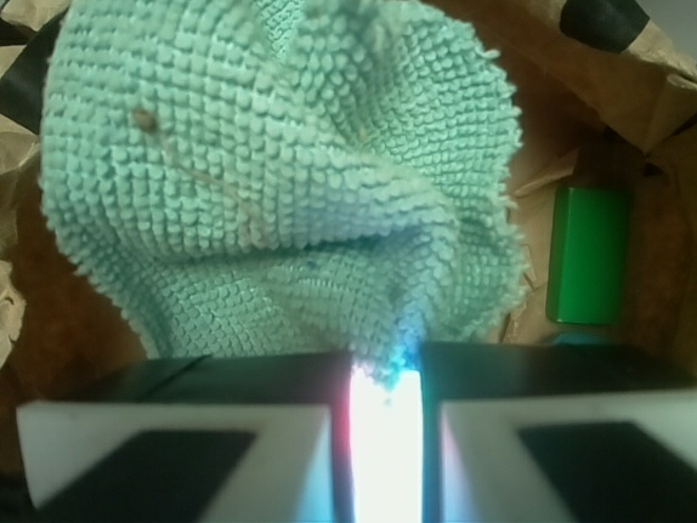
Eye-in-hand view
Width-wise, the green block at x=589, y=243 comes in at 1.3 in.
